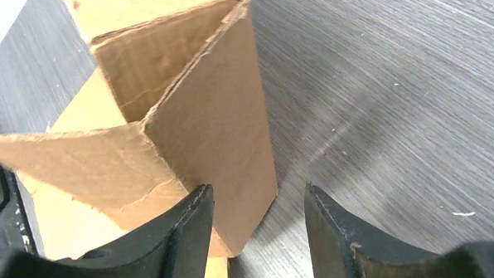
<question>Compute the lateral displacement of the paper box at <164, 21> from the center of the fingertips. Report lengths in m. Format: JSON Positive means right.</question>
<answer>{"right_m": -0.031}</answer>
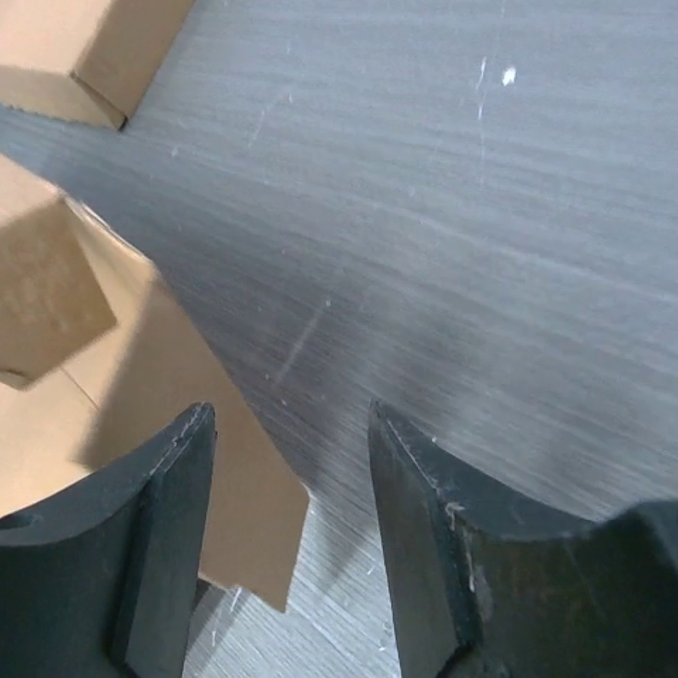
<question>Compute the lateral displacement of the box at <71, 60> from the center of the fingertips. Report lengths in m. Format: JSON Count right as positive.</question>
<answer>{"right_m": -0.184}</answer>
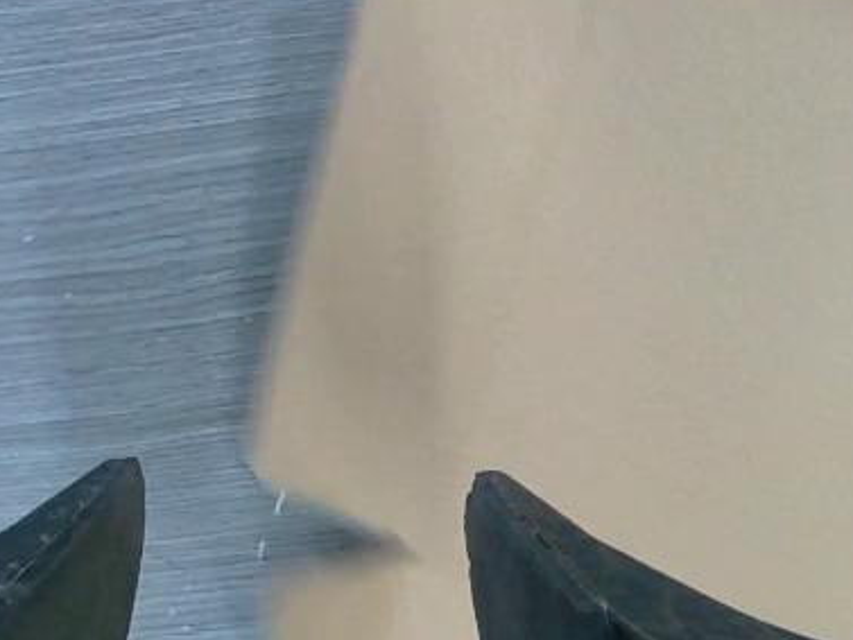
<question>Compute the lateral displacement of the paper box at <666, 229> from the center of the fingertips. Report lengths in m. Format: JSON Count right as positive.</question>
<answer>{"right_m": 0.118}</answer>
